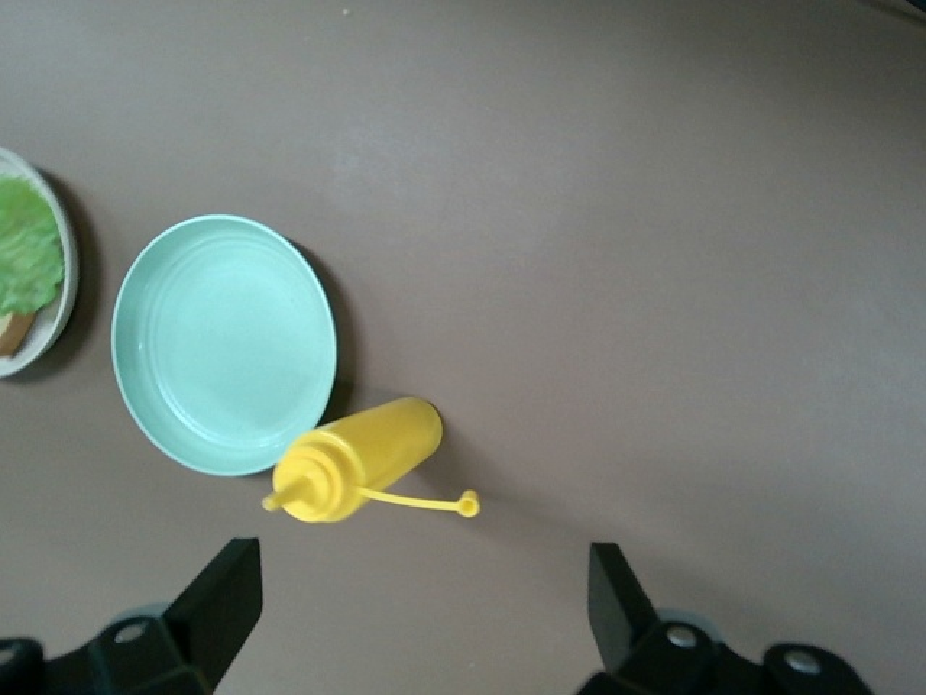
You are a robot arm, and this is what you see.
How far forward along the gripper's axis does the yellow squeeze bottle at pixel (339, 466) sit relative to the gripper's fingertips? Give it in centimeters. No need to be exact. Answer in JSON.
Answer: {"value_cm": 11}
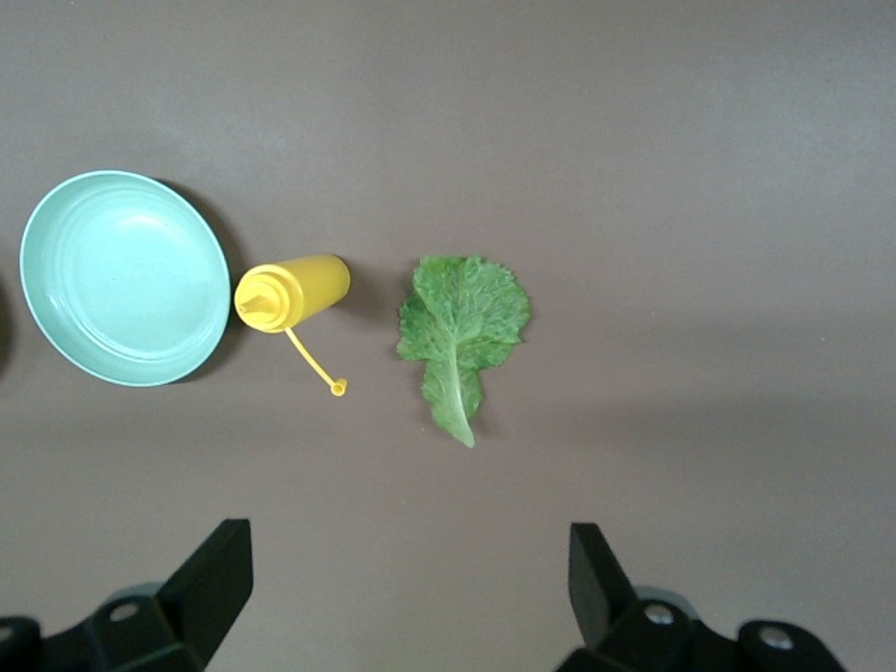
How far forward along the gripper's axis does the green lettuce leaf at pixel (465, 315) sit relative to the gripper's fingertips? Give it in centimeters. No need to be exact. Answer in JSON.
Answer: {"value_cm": 33}
